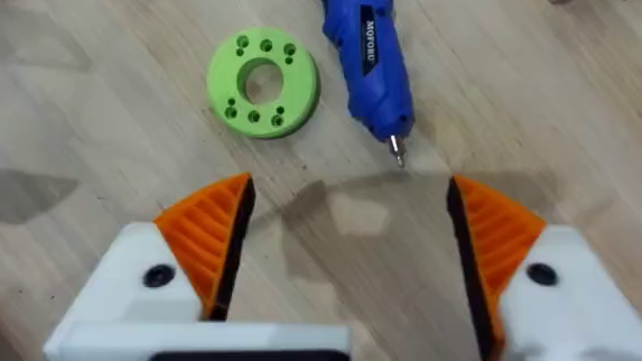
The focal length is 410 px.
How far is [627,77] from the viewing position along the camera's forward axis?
1.036ft

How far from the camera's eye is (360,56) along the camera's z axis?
29.5 centimetres

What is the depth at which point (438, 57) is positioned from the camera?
0.330 meters

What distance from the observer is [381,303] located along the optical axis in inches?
13.47

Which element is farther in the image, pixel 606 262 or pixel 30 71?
pixel 30 71

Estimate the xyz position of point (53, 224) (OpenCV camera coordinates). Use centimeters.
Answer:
(-23.2, 3.8, 36.8)

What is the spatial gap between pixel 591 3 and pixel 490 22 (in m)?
0.081

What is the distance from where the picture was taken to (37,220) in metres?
0.369

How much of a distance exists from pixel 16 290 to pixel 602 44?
53.6cm

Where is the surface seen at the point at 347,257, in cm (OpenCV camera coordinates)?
(2.3, 6.4, 34.4)

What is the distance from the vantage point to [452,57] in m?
0.329

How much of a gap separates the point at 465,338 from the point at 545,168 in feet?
0.503

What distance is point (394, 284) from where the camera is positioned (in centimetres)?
34.1

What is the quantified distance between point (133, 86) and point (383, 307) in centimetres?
28.2

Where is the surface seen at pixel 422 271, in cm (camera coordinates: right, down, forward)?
(8.5, 7.6, 33.8)

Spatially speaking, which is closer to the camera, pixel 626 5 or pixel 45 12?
pixel 626 5

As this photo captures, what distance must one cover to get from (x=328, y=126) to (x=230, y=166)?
0.296 feet

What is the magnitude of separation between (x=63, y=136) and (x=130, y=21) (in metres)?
0.115

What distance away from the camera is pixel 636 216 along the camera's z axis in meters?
0.319

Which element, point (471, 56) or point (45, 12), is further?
point (45, 12)

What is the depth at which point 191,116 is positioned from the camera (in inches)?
13.86
